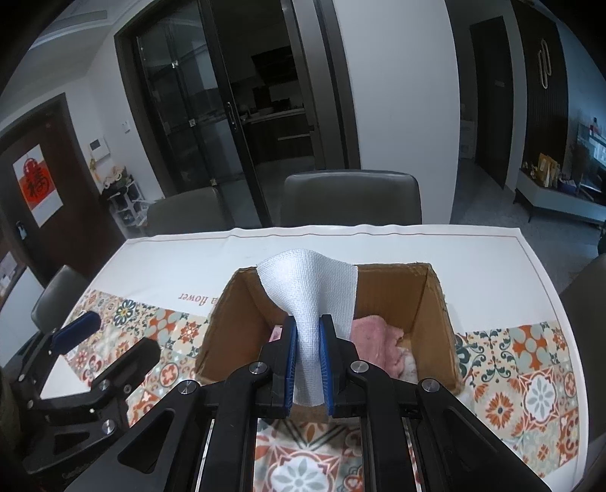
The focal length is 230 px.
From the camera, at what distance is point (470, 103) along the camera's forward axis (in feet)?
6.713

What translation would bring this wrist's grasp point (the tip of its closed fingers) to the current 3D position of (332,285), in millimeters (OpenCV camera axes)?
(14, -22, 2)

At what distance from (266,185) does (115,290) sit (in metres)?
2.317

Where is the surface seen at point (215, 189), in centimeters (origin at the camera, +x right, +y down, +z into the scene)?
(-28.4, -22.4, 66.6)

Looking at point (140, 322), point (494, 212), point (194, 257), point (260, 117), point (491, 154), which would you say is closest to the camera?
point (140, 322)

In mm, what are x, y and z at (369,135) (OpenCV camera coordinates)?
(336, -668, 1087)

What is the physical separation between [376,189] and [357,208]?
0.224 feet

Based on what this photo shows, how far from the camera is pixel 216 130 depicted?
52.45 inches

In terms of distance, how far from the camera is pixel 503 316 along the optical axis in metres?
0.291

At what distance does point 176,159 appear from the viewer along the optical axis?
5.051 ft

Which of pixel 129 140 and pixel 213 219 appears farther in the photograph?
pixel 129 140

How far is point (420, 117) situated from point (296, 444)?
1.350 m

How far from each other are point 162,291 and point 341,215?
1.640ft

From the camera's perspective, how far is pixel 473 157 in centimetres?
248.2

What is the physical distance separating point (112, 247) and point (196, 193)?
172.7cm

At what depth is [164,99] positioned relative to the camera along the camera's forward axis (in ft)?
3.828

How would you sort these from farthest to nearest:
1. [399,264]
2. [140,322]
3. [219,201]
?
1. [219,201]
2. [140,322]
3. [399,264]

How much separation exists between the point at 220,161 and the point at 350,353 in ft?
5.699

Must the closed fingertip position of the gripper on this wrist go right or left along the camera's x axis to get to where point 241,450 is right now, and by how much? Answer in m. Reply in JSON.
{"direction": "left", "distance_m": 0.017}

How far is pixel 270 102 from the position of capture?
2.966 metres

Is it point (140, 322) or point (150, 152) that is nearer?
point (140, 322)

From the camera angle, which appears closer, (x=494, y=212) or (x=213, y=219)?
(x=213, y=219)

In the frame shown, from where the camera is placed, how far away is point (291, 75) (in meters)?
2.589

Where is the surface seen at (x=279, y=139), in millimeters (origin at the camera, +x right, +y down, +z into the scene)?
(-382, -1737, 3008)

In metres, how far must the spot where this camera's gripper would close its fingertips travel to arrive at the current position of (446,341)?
0.131

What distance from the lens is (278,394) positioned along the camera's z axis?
6.8 cm

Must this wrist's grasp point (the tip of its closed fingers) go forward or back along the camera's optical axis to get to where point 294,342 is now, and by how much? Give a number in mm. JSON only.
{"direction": "back", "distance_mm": 30}
